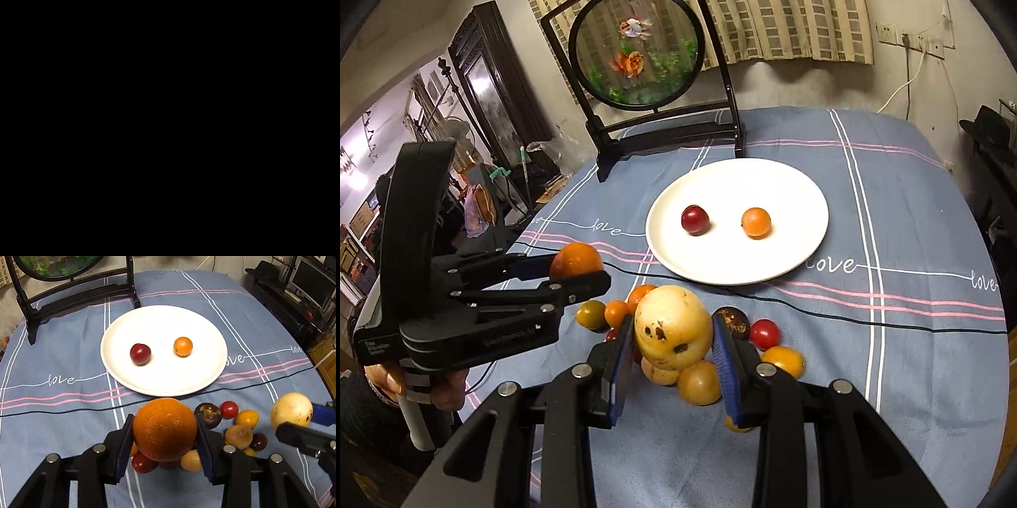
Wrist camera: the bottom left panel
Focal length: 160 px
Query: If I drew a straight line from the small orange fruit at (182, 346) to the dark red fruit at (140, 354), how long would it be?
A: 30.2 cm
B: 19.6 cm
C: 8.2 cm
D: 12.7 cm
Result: C
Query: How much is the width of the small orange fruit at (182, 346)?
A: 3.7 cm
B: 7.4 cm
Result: A
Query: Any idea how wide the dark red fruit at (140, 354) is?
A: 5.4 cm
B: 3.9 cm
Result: B
